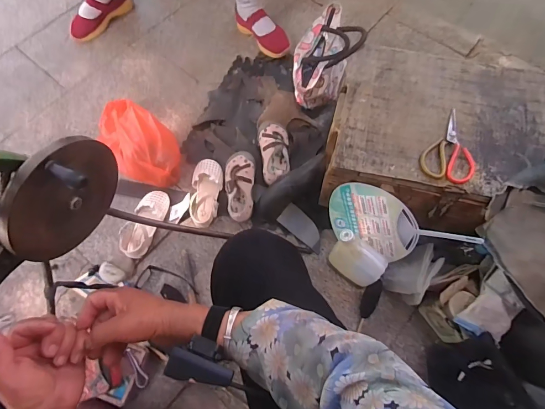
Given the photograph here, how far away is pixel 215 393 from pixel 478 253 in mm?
655

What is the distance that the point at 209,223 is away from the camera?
2.827 ft

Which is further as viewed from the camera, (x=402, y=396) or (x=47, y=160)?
(x=47, y=160)

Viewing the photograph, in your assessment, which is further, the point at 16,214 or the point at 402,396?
the point at 16,214

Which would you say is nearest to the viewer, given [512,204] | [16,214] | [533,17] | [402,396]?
[402,396]

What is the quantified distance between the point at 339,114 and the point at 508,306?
20.10 inches

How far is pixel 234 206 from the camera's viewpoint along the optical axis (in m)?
0.863

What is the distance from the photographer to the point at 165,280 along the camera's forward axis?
0.843 meters

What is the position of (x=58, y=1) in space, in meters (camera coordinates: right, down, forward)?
(-0.754, -0.717, 1.192)

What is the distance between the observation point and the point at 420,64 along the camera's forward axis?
0.777 m

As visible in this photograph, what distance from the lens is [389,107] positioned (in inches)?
28.98

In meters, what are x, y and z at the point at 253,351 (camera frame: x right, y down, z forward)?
(-0.020, 0.157, 0.362)

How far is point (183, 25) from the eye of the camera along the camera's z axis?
3.746 feet

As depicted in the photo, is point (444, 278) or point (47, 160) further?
point (444, 278)

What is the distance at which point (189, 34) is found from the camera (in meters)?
1.125

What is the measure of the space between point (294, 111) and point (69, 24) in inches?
33.70

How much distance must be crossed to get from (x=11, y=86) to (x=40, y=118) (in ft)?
0.601

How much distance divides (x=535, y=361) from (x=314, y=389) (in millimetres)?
550

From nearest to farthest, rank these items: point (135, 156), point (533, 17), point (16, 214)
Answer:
point (16, 214)
point (135, 156)
point (533, 17)

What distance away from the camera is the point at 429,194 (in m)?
0.704

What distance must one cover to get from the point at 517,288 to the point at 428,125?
0.353 metres

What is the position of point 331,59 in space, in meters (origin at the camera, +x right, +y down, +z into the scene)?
(0.147, -0.363, 0.845)

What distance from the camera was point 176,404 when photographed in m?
0.744
